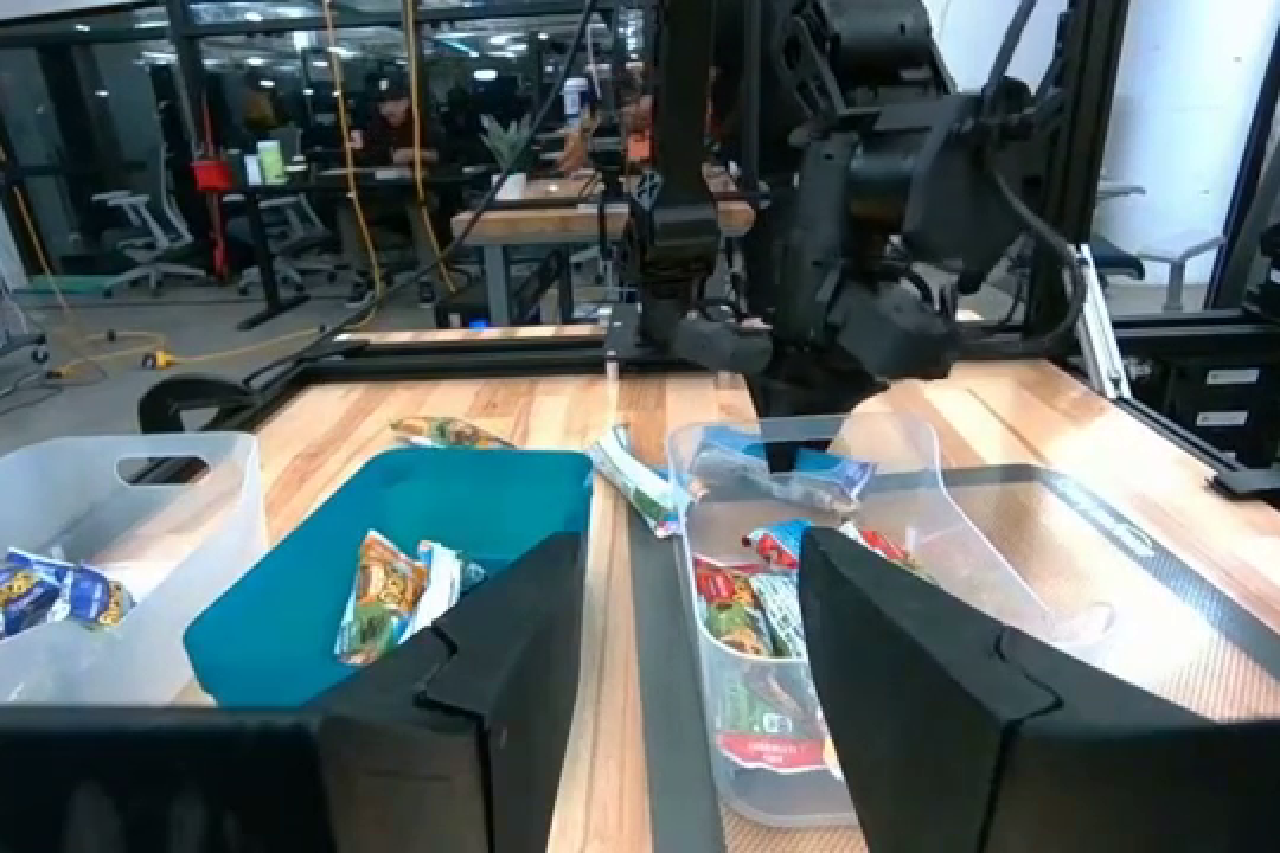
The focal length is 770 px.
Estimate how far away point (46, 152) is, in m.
3.738
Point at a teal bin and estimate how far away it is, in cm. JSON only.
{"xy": [487, 501], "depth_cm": 43.8}
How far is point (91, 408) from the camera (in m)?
2.747
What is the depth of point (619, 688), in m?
0.354
